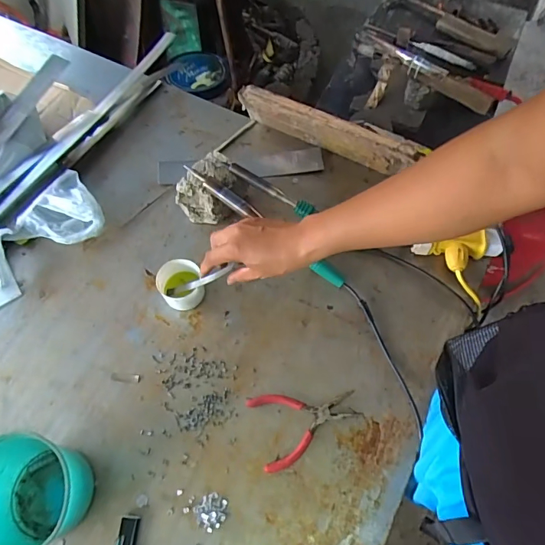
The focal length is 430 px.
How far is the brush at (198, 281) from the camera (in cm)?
63.0
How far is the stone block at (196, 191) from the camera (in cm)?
71.7
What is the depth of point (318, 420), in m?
0.591
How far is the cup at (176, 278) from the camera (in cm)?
66.0
